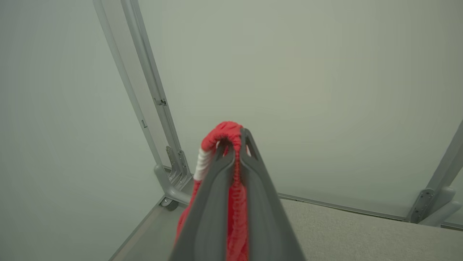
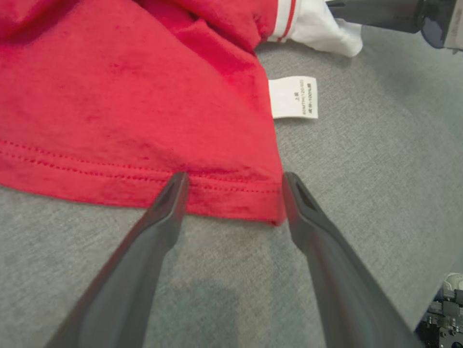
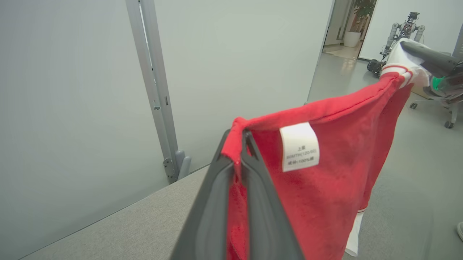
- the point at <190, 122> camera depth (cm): 76.8
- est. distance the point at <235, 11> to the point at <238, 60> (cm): 18.6
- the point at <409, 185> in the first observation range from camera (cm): 52.4
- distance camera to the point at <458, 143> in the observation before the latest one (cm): 19.8
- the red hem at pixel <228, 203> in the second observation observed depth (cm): 11.2
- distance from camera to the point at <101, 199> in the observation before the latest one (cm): 10.1
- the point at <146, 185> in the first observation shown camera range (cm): 72.2
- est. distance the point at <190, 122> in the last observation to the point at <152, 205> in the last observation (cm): 40.3
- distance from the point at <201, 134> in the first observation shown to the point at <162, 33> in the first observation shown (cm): 41.7
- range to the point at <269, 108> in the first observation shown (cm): 59.5
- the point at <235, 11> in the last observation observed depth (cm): 66.0
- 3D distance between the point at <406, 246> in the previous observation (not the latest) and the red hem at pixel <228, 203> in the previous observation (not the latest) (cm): 11.8
